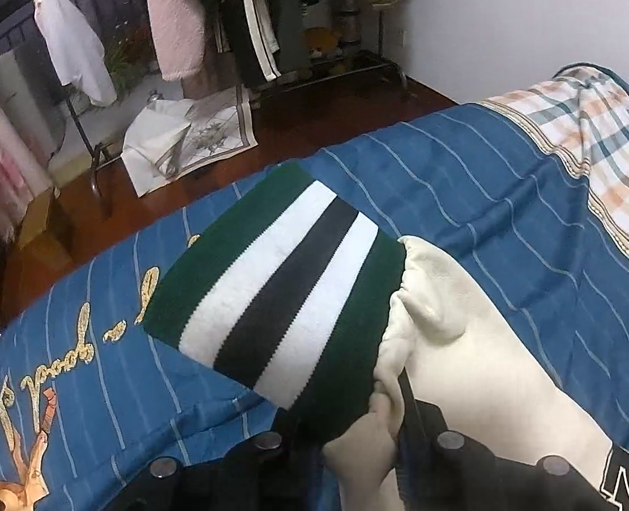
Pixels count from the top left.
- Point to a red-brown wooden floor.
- (71,261)
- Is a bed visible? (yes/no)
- yes
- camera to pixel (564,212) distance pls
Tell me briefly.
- Around 32.0 centimeters.
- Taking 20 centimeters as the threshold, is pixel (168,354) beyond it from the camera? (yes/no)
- yes
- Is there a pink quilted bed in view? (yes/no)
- no
